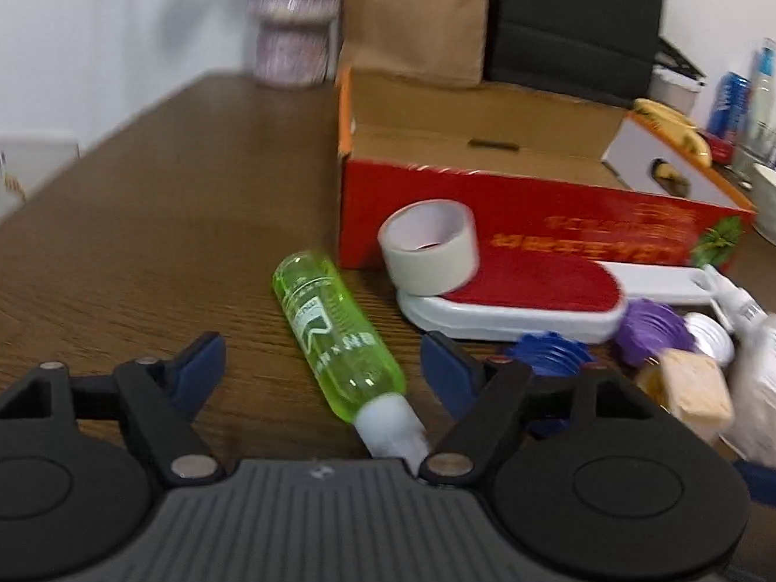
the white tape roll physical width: 44 mm
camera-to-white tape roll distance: 191 mm
